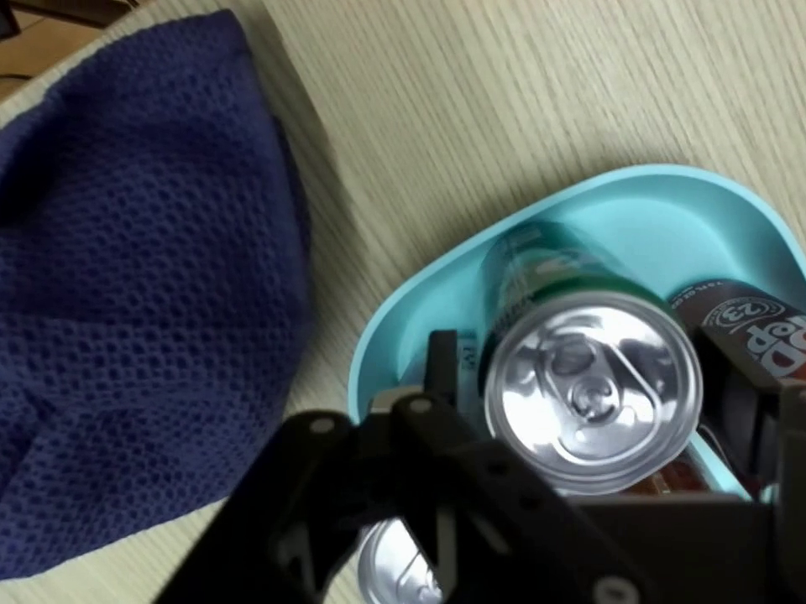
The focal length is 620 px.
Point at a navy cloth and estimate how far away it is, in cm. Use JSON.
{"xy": [143, 294], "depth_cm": 19.0}
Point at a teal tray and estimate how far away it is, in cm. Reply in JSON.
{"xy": [674, 226], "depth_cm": 25.4}
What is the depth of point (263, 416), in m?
0.215
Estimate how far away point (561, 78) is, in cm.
24.1
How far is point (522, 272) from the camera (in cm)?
17.8
